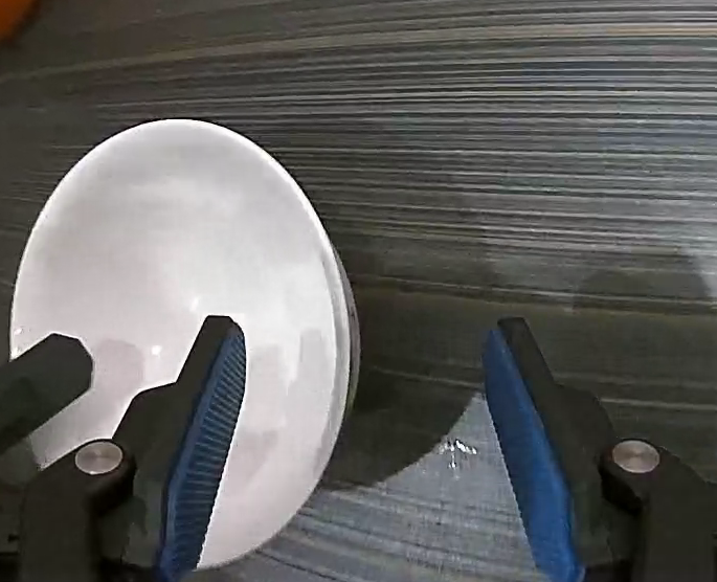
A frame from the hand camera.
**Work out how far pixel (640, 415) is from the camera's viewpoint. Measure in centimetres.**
About 15.2 cm from the camera.

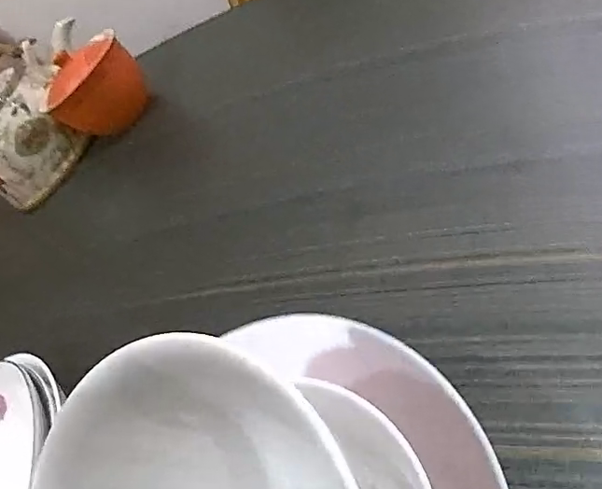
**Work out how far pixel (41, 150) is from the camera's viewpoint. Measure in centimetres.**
About 48.2 cm from the camera.

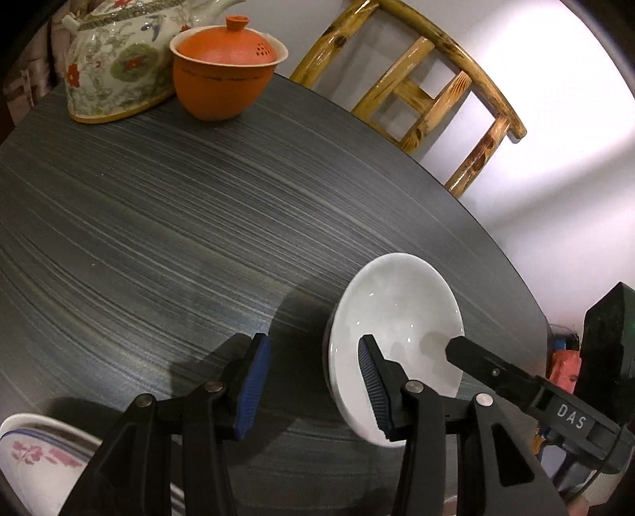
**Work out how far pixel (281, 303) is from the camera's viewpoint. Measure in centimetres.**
About 14.0 cm from the camera.

